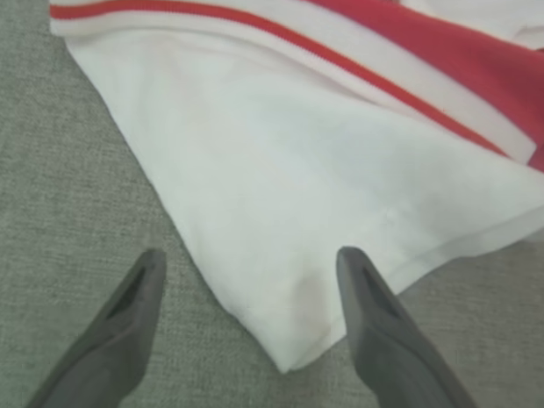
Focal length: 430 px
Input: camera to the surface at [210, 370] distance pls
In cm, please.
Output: 10.9 centimetres
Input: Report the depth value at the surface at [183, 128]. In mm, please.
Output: 130 millimetres
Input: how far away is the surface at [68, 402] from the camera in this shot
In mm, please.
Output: 66 millimetres
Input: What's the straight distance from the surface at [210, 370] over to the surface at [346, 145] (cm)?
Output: 7.6 centimetres
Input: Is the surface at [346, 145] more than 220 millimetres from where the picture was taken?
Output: no
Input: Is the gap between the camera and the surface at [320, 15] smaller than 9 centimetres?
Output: no
